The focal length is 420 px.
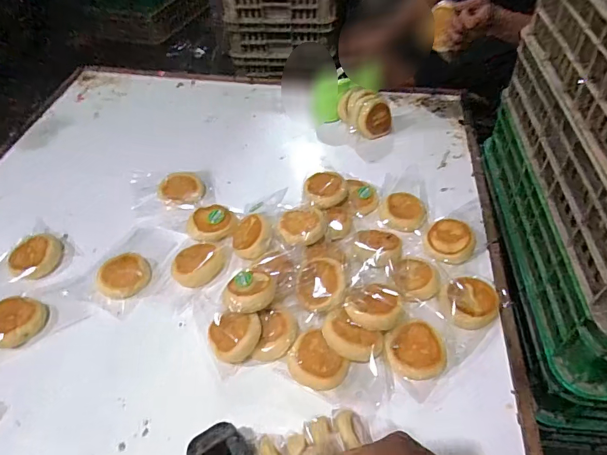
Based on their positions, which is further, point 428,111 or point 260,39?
point 260,39

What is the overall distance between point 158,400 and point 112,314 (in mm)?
190

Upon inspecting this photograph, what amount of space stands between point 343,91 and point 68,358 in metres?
0.85

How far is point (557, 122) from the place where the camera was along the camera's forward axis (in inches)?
25.09

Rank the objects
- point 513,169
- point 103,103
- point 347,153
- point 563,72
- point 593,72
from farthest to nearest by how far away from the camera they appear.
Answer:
point 103,103 → point 347,153 → point 513,169 → point 563,72 → point 593,72

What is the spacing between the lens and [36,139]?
1085 mm

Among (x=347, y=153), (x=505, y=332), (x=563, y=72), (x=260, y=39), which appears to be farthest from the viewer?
(x=260, y=39)

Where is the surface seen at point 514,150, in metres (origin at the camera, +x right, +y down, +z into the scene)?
(0.398, -0.145, 0.785)

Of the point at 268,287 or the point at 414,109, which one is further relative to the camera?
the point at 414,109

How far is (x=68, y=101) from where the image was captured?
1206 millimetres

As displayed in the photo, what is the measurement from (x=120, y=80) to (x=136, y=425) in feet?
3.51

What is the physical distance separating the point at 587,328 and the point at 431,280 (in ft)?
0.80

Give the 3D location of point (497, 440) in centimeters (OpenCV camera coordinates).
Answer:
(27.4, 30.1, 58.7)

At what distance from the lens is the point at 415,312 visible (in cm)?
72.9

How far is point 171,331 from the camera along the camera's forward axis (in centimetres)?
73.5

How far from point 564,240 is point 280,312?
44.6 cm

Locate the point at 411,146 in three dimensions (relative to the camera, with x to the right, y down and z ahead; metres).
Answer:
(0.268, -0.201, 1.029)

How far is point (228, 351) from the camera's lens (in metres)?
0.68

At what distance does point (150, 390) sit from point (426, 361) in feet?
1.45

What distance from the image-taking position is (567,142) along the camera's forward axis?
1.986 ft

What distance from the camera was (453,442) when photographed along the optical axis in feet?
1.96

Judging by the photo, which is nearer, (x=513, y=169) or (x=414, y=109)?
(x=513, y=169)

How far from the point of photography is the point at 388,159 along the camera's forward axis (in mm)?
1024
